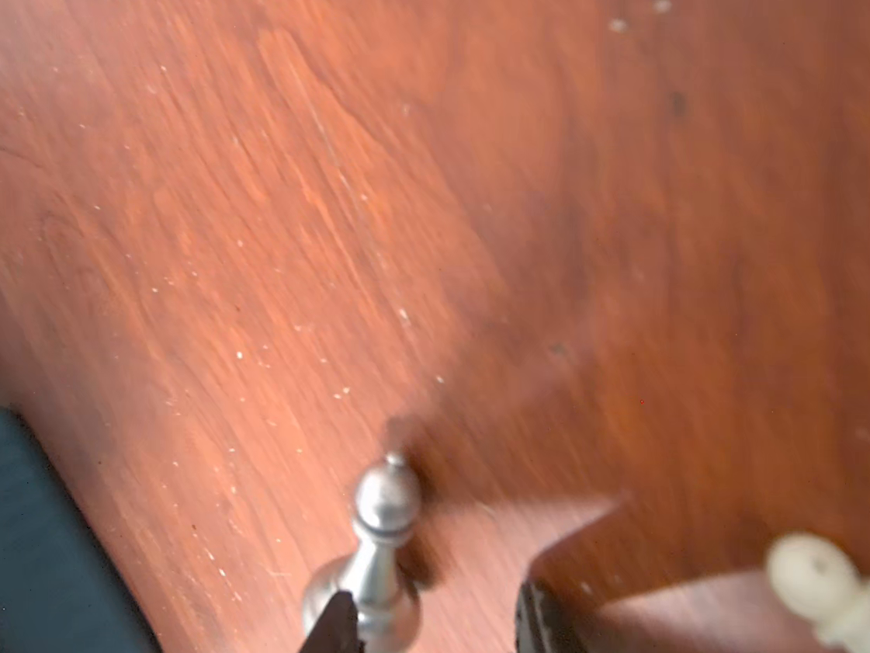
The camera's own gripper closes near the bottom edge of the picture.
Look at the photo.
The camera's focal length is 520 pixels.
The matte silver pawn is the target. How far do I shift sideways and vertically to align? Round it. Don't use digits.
one centimetre left, two centimetres up
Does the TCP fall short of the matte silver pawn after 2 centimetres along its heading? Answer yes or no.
no
